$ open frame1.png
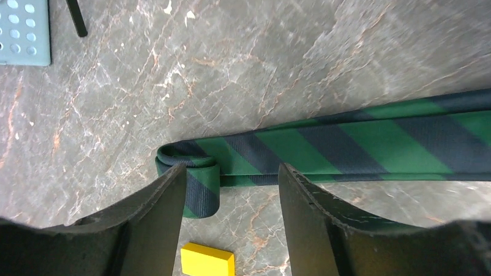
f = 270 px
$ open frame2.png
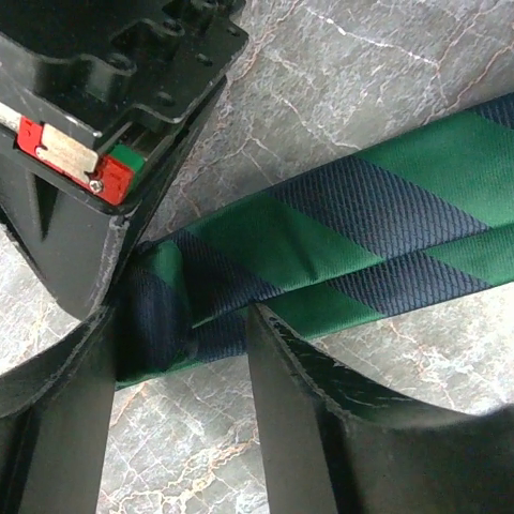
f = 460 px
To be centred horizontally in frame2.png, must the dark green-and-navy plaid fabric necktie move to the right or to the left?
left
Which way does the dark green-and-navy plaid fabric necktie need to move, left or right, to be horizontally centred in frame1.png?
left
